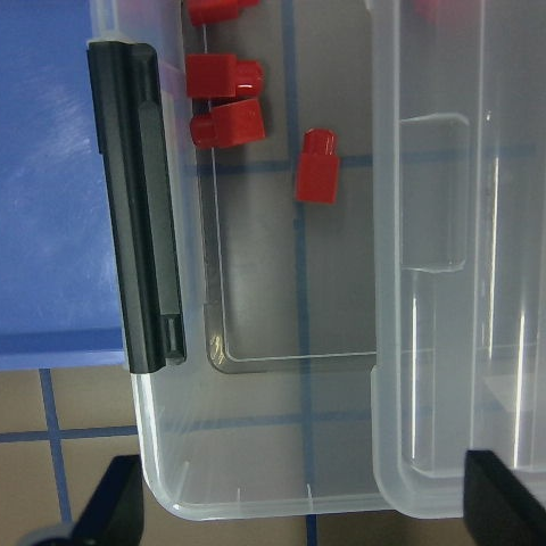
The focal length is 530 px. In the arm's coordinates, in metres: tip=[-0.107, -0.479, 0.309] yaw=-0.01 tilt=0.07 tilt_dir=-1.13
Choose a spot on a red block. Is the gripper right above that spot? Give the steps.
Red block: at (317, 173)
Spot straight below the gripper: (264, 278)
Error right in the image ≈ 0.042 m
Error up in the image ≈ 0.089 m
Image right, in the arm's axes = (cos(yaw), sin(yaw)) = (cos(-0.01), sin(-0.01)) = (1.000, -0.010)
Image up, in the arm's axes = (-sin(yaw), cos(yaw)) = (0.010, 1.000)
Move = error right × image right + error up × image up = 0.042 × (1.000, -0.010) + 0.089 × (0.010, 1.000) = (0.043, 0.089) m
Target = tip + move = (-0.107, -0.479) + (0.043, 0.089) = (-0.064, -0.390) m
Length of the move = √(0.043² + 0.089²) = 0.099 m
Lined up (within 0.02 m)? 0.099 ≥ 0.02, so no
